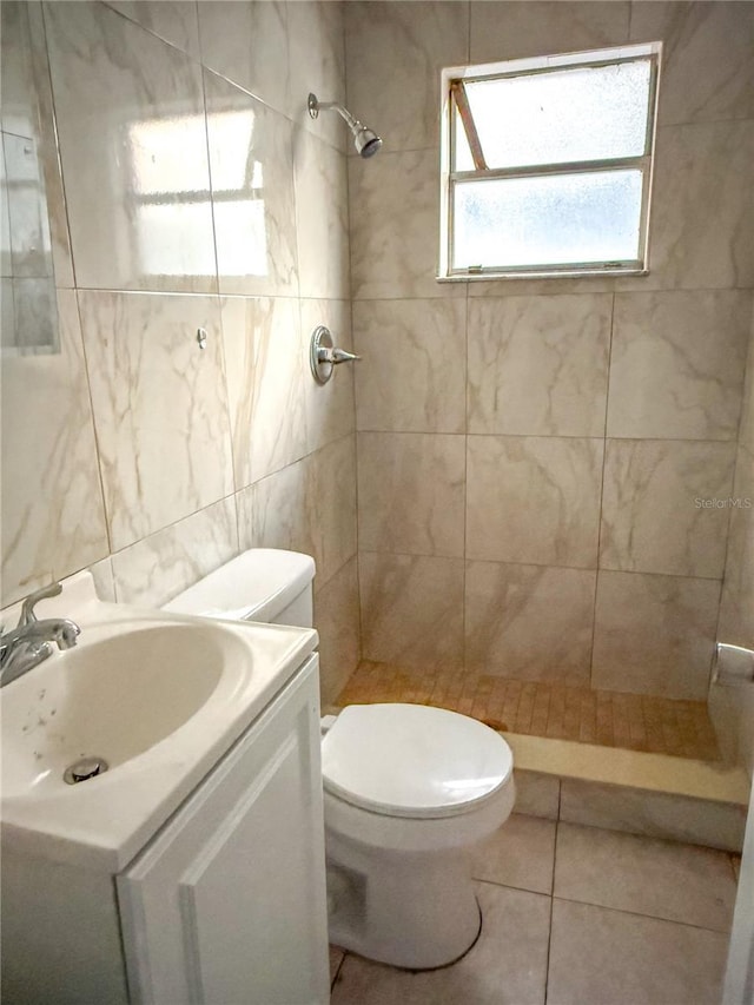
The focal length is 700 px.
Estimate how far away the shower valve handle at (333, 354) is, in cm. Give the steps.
Edge pixels: (319, 326), (346, 364)
Actual size ≈ 14.2 cm
Apparent size = √((346 − 319)² + (364 − 326)²) = 47 px
Distance = focal length × actual size / apparent size = 700 × 14.2 / 47 = 211.5 cm
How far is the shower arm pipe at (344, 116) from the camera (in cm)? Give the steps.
Edge pixels: (316, 103), (366, 127)
Actual size ≈ 15.3 cm
Apparent size = √((366 − 316)² + (127 − 103)²) = 55 px
Distance = focal length × actual size / apparent size = 700 × 15.3 / 55 = 194.7 cm
